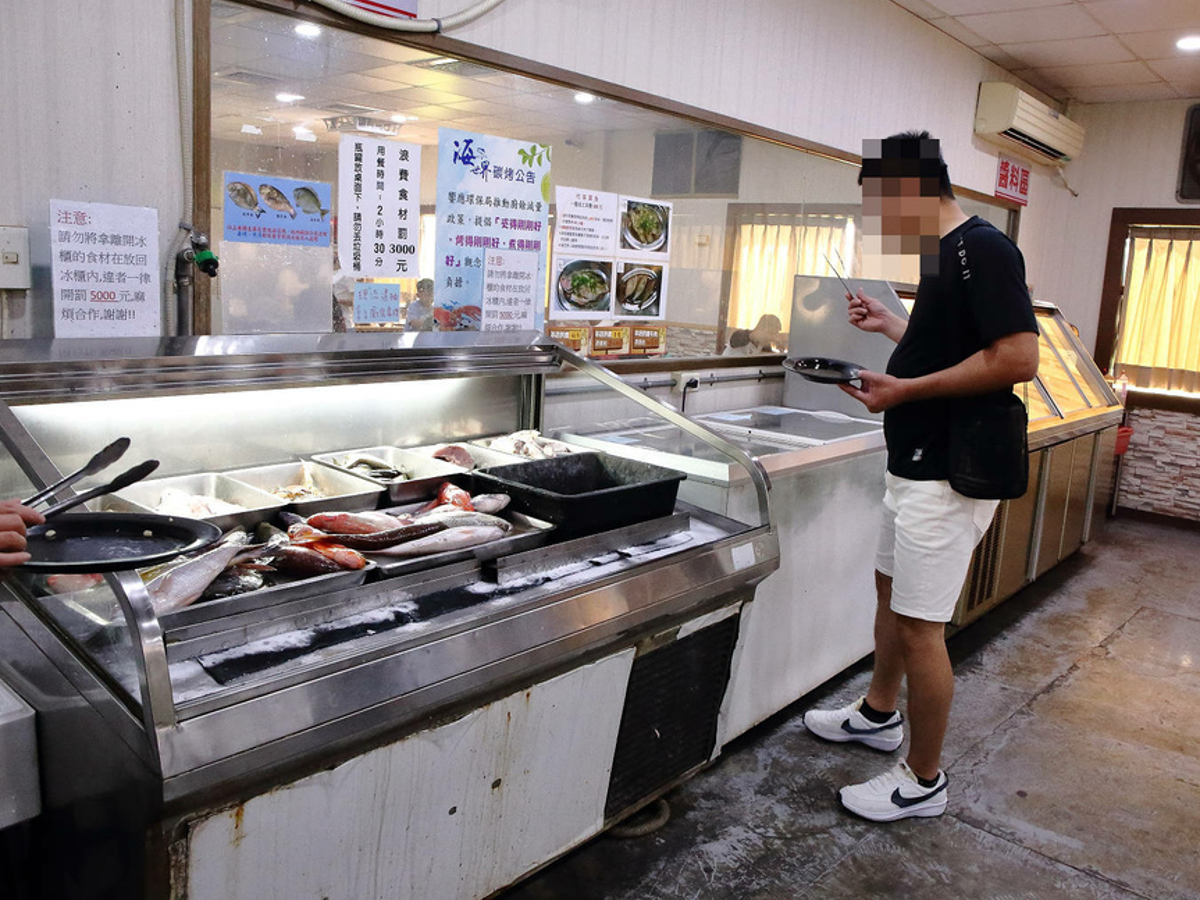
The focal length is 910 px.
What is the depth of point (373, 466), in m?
2.318
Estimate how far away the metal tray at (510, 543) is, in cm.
190.1
